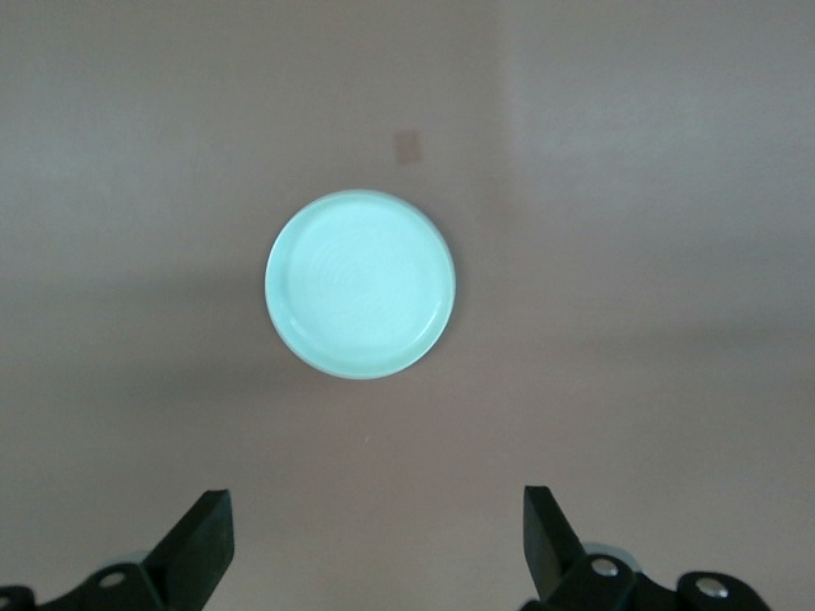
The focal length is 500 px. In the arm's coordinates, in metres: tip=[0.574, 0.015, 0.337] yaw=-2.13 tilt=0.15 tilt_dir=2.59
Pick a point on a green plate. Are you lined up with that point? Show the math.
Green plate: at (359, 284)
Spot straight below the gripper: (400, 292)
Error right in the picture ≈ -0.040 m
Error up in the picture ≈ 0.009 m
Picture right, in the arm's axes = (cos(yaw), sin(yaw)) = (cos(-2.13), sin(-2.13)) = (-0.531, -0.848)
Picture up, in the arm's axes = (-sin(yaw), cos(yaw)) = (0.848, -0.531)
Move = error right · picture right + error up · picture up = -0.040 · (-0.531, -0.848) + 0.009 · (0.848, -0.531) = (0.029, 0.029) m
Goal = tip + move = (0.574, 0.015) + (0.029, 0.029) = (0.603, 0.044) m
Length of the move = √(0.029² + 0.029²) = 0.041 m
Lined up (within 0.02 m)? 0.041 ≥ 0.02, so no
